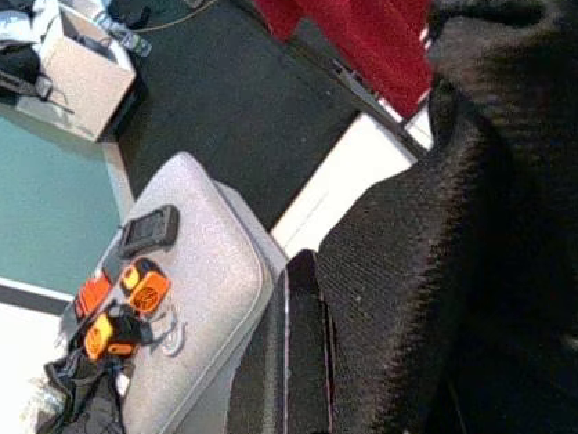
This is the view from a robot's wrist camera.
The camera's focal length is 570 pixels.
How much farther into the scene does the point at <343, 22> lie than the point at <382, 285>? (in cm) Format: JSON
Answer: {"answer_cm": 70.4}
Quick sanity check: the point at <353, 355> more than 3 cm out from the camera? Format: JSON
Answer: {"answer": true}
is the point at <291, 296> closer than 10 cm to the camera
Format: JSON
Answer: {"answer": true}
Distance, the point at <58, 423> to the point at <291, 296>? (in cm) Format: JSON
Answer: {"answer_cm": 112.9}
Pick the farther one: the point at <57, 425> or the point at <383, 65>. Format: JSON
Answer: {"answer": "point at <57, 425>"}
